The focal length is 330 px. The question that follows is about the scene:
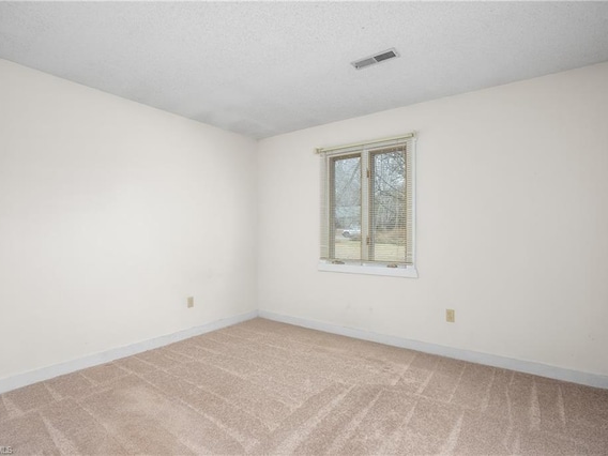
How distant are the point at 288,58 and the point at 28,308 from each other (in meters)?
2.83

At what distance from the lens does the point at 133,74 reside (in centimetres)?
275

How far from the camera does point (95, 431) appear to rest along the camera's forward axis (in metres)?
1.97

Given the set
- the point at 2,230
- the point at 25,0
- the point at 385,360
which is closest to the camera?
the point at 25,0

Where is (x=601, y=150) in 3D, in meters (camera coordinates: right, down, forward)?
(2.31, -0.60, 2.49)

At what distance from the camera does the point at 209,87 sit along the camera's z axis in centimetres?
298

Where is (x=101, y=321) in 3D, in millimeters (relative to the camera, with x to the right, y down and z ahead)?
(-1871, 866, 3045)

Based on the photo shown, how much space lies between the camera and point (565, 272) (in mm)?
2611

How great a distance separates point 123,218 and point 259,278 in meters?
2.02

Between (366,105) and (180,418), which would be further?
(366,105)

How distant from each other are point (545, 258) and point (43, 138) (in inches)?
168

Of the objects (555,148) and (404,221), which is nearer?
(555,148)

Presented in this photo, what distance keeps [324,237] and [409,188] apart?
1.18 meters

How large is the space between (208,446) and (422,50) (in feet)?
9.60

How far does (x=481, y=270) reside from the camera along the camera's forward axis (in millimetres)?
2985

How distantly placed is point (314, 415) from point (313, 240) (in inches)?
90.4

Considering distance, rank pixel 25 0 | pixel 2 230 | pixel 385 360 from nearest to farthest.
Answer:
pixel 25 0, pixel 2 230, pixel 385 360

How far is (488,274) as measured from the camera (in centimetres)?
295

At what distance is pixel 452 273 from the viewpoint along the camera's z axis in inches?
124

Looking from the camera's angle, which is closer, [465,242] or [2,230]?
[2,230]

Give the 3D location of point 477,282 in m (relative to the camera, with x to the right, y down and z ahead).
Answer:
(1.62, 0.50, 3.00)

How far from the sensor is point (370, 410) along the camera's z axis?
2.18 m

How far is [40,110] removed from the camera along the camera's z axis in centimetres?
270
